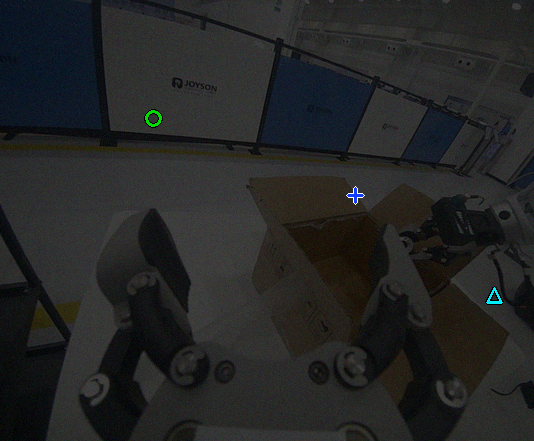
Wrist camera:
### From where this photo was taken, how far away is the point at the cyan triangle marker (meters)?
Around 1.66 m.

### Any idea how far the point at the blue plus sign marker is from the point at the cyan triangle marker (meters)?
Around 2.04 m.

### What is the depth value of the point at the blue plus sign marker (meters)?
Around 0.60 m.

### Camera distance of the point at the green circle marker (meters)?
Around 2.08 m.

